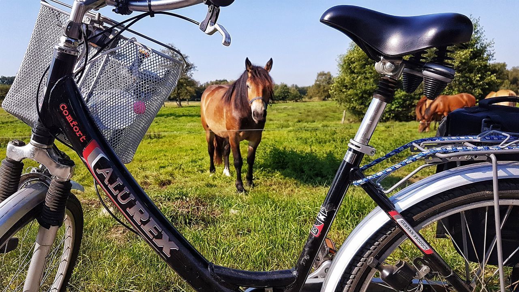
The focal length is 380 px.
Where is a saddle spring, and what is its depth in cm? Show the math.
Location: (438, 73)
Edge pixels: (429, 99), (446, 46)
Span in pixels = √((446 - 429)² + (99 - 46)²) = 56 px
Physical span ≈ 9.0 cm
Depth = focal length · physical span / span in pixels = 380 · 9.0 / 56 = 61.1 cm
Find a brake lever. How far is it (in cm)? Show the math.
Location: (214, 26)
Edge pixels: (207, 7), (227, 46)
Span in pixels = √((227 - 207)² + (46 - 7)²) = 44 px
Physical span ≈ 7.3 cm
Depth = focal length · physical span / span in pixels = 380 · 7.3 / 44 = 63.0 cm
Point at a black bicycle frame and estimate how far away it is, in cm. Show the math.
Location: (146, 214)
Edge pixels: (43, 115), (302, 284)
Span in pixels = √((302 - 43)² + (284 - 115)²) = 309 px
Physical span ≈ 54.6 cm
Depth = focal length · physical span / span in pixels = 380 · 54.6 / 309 = 67.1 cm
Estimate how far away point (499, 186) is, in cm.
63.8
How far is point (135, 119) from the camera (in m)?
0.69
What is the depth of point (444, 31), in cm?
60.2
